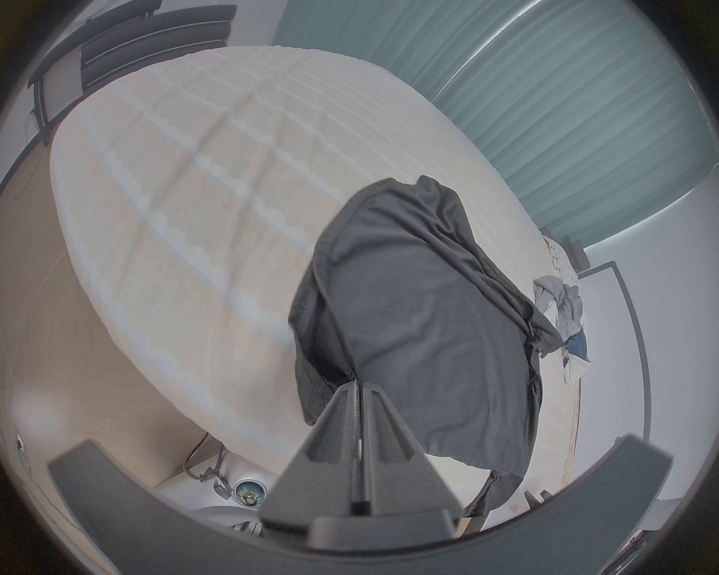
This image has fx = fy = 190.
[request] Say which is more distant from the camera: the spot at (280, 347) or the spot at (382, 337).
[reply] The spot at (382, 337) is more distant.
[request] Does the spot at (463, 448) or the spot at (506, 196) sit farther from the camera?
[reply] The spot at (506, 196) is further.
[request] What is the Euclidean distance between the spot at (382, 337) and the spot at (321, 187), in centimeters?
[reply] That's roughly 17 cm.
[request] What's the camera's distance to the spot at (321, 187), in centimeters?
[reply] About 20 cm.
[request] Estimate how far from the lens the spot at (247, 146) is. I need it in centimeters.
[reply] Roughly 17 cm from the viewpoint.
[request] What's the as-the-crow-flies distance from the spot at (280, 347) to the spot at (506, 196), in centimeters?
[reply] Looks like 110 cm.
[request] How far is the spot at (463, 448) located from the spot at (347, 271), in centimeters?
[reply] Close to 25 cm.
